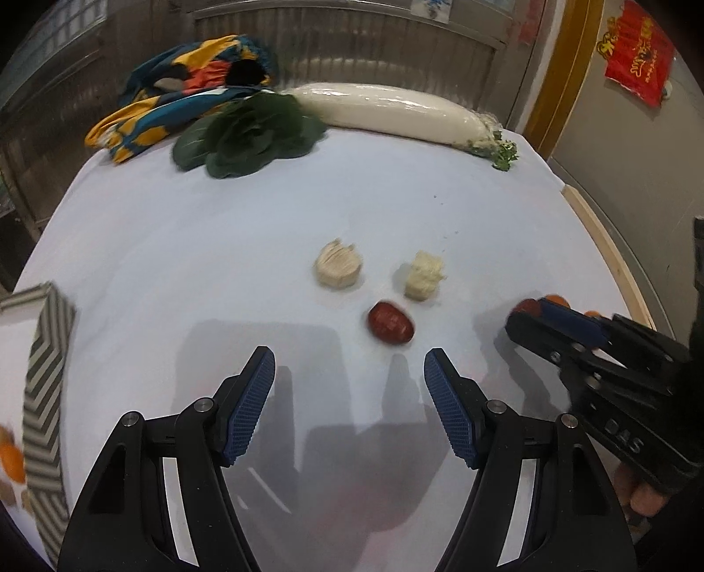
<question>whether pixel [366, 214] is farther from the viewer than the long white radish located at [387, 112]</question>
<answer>no</answer>
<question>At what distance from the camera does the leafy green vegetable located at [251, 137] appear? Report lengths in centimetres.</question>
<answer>It's roughly 24.9 centimetres from the lens.</answer>
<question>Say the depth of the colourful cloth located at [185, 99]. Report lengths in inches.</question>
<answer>Close to 10.1 inches.</answer>
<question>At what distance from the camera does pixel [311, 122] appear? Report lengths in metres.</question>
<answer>0.268 metres or so.</answer>
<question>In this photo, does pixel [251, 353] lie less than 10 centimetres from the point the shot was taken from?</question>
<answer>no</answer>
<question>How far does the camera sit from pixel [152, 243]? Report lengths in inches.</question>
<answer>Approximately 7.0 inches.</answer>
